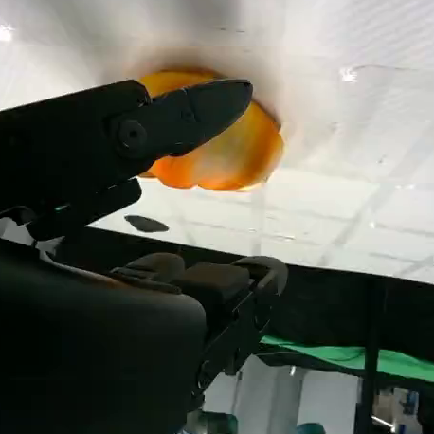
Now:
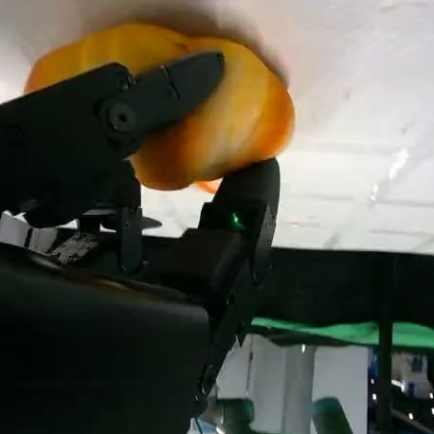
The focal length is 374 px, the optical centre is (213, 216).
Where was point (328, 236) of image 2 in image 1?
[320, 254]
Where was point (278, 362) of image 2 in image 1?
[266, 382]
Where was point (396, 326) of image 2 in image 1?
[382, 353]
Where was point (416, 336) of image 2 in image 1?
[401, 366]
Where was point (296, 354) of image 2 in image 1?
[284, 376]
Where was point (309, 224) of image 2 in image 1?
[302, 240]
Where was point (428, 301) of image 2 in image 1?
[415, 331]
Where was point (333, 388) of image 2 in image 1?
[318, 414]
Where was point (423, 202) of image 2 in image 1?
[402, 227]
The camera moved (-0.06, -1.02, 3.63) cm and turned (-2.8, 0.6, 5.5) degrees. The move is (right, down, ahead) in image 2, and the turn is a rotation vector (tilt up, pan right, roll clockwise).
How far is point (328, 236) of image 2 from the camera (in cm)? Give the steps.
In image 1: (320, 254)
Lens distortion: small
Corrected for the turn = (320, 254) rotated by (2.8, -0.6, -5.5) degrees = (318, 225)
Disparity in y = 225 - 236 = -11 px
Pixels from centre = 225 - 216 = 9 px
Depth = (focal length × move down - pixels from centre × move ahead) / disparity = (374 × (-1.02) - 9 × 3.63) / (-11) = (-381.48 - 32.67) / (-11) = -414.15 / (-11) = 37.6 cm
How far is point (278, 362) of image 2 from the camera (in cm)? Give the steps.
In image 1: (266, 382)
Lens distortion: small
Corrected for the turn = (266, 382) rotated by (2.8, -0.6, -5.5) degrees = (275, 355)
Disparity in y = 355 - 362 = -7 px, too small to triangulate
Depth ≈ 132.5 cm
